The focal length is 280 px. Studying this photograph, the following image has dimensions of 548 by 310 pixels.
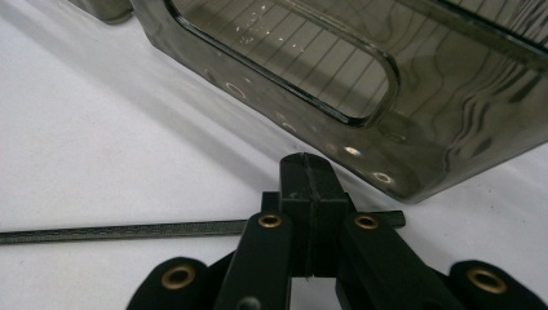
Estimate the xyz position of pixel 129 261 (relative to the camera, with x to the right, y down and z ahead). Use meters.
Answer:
(-0.053, 0.039, 0.102)

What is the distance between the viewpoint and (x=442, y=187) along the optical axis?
0.09 metres

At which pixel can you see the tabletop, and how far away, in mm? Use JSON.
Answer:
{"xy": [97, 129], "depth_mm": 124}

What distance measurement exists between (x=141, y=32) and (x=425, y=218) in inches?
6.38

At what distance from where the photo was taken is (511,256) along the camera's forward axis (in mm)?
105

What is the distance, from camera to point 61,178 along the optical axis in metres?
0.12

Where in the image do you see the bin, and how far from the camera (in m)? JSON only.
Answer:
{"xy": [414, 155], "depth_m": 0.084}

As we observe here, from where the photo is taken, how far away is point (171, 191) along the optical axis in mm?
113

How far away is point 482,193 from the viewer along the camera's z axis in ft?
0.38

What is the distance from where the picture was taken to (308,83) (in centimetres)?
13.4

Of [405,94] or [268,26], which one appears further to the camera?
[268,26]

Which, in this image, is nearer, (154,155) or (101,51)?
(154,155)

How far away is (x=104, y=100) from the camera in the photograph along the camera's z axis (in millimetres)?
131

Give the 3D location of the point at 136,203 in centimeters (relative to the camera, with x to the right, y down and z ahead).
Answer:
(-5.4, 1.9, 11.1)

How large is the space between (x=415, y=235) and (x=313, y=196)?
59 millimetres

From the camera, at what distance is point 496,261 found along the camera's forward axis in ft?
0.34

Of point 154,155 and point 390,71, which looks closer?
point 390,71

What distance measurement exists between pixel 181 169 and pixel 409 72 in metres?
0.09
